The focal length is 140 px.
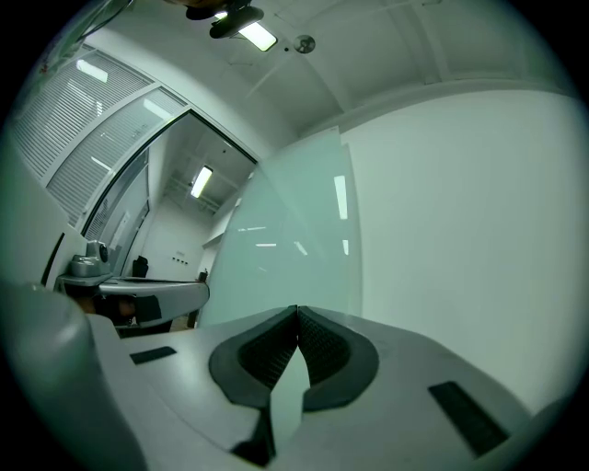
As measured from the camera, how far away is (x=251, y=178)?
1.25 metres

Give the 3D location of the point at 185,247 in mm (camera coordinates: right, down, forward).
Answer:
(-3404, 402, 3618)

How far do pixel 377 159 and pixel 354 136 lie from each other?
0.46m

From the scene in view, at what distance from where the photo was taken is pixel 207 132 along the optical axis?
91.51 inches

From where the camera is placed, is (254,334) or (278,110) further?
(278,110)

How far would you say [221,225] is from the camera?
3.33m

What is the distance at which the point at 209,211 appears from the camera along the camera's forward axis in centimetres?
439.8

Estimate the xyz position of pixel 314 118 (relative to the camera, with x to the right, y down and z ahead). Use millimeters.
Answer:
(331, -2100, 2053)

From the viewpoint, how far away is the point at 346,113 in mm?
1723

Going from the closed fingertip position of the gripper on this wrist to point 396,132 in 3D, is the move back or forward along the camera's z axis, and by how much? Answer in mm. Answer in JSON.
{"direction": "forward", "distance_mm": 618}

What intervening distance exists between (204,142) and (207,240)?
2781mm

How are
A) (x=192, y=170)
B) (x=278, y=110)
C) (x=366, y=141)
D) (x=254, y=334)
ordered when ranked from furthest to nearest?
(x=192, y=170) → (x=278, y=110) → (x=366, y=141) → (x=254, y=334)

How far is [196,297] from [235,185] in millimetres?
4059

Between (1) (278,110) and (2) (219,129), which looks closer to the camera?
(2) (219,129)

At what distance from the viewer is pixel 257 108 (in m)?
1.52

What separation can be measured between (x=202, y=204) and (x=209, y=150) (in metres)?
1.97

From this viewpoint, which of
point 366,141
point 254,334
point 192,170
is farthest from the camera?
point 192,170

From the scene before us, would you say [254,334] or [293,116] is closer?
[254,334]

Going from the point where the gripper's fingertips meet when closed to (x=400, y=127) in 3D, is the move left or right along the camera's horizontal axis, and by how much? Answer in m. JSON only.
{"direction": "right", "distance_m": 0.769}

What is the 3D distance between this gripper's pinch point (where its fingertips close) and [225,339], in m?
0.06

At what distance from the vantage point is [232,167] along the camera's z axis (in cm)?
313.1

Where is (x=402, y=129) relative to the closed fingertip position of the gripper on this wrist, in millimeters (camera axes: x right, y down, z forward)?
(765, -804, 588)

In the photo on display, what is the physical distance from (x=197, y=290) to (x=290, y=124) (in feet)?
9.60

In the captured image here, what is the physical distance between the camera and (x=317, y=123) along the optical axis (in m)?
2.14

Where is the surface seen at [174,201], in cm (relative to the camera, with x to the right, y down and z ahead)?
(-378.4, -103.0, 345.8)

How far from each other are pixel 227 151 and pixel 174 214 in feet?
8.56

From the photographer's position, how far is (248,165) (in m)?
3.08
